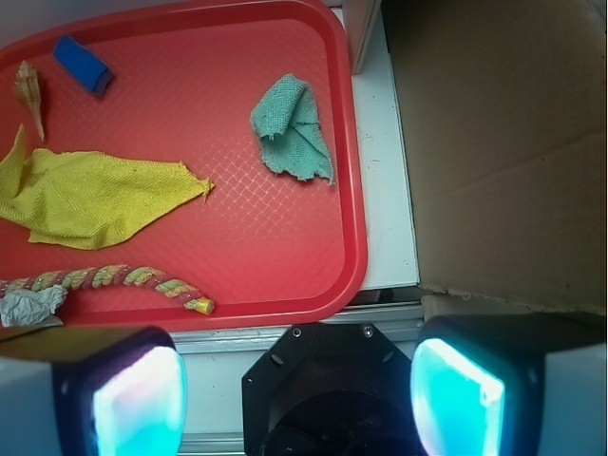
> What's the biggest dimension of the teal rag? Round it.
0.08 m.
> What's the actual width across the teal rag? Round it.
0.05 m.
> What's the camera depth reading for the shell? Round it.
0.27 m.
